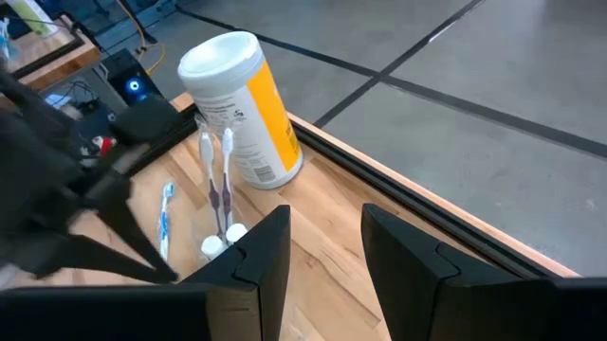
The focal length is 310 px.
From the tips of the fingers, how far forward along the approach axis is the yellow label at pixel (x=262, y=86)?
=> Looks like 11.6 inches.
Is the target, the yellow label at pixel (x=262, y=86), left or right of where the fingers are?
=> Left, that's it.
